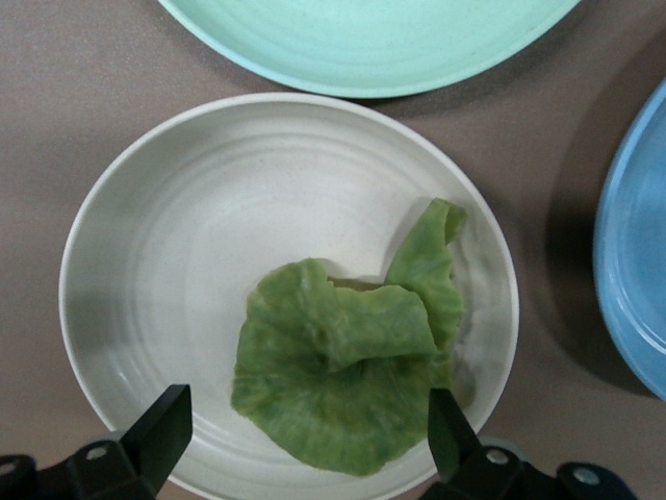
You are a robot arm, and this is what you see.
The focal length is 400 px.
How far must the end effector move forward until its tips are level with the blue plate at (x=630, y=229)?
approx. 0.016 m
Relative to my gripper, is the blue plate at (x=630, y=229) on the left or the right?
right
